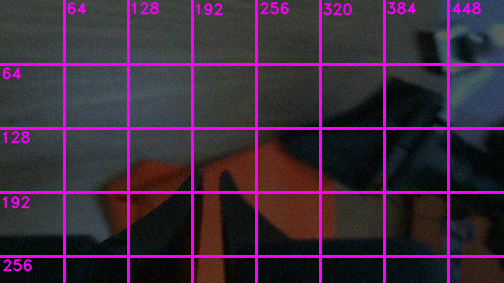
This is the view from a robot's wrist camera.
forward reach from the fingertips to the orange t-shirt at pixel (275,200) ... 7.2 centimetres
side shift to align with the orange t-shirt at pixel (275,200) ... 5.2 centimetres right
